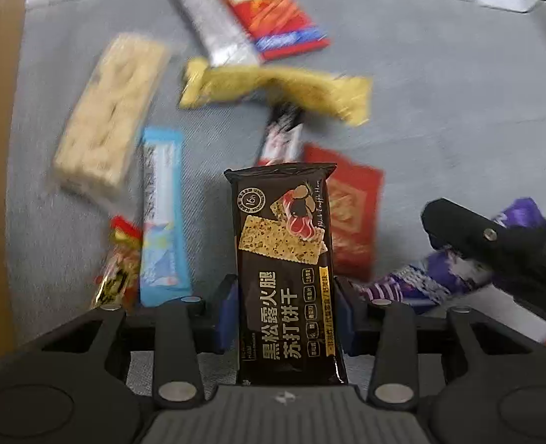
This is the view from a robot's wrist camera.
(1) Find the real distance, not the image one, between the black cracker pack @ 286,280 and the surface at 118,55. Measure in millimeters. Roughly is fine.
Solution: 168 mm.
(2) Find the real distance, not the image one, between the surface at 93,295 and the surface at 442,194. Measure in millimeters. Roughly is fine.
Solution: 232 mm.
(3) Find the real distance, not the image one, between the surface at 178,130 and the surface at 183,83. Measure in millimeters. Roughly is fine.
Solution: 39 mm.
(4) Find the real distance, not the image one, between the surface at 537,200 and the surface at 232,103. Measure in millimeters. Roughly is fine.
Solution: 278 mm.
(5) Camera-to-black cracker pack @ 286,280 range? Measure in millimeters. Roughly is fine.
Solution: 141 mm.
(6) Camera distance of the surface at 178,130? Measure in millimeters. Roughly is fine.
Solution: 215 mm.
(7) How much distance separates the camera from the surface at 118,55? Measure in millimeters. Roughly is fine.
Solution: 196 mm.
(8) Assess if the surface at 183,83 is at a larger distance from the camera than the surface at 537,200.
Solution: No.
